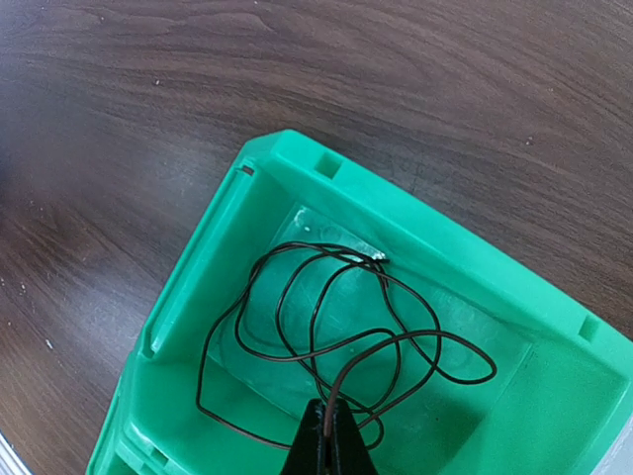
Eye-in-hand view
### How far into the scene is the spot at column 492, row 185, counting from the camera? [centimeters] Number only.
15.7

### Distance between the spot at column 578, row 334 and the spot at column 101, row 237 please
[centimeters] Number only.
25.7

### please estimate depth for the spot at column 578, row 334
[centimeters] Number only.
7.1

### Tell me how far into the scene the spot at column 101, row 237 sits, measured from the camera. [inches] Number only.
7.8

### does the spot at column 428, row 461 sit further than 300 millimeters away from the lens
no

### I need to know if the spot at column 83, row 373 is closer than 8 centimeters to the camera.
no

